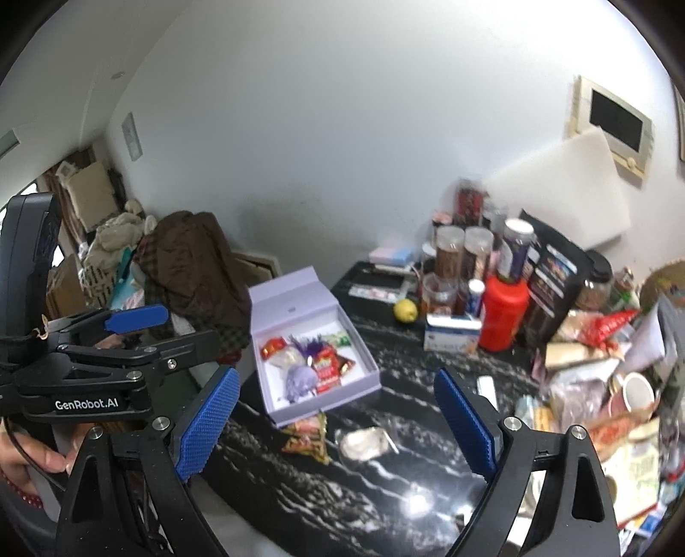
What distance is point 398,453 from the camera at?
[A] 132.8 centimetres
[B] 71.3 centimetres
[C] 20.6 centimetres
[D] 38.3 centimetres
D

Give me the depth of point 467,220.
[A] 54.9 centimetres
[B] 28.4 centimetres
A

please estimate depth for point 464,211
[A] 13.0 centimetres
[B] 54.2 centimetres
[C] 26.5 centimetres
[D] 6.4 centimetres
B

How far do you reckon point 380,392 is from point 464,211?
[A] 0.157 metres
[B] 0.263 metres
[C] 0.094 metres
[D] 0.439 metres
D

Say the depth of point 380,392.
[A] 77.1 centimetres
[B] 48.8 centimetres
B

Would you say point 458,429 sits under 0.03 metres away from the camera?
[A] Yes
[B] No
B

